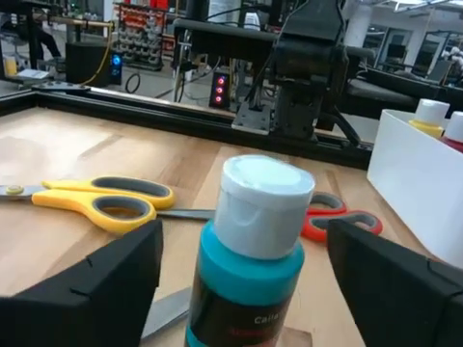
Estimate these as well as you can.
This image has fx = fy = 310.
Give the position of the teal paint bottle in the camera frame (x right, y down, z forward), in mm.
(9, 21, 87)
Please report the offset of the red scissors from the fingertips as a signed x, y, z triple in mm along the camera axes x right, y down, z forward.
(73, 13, 147)
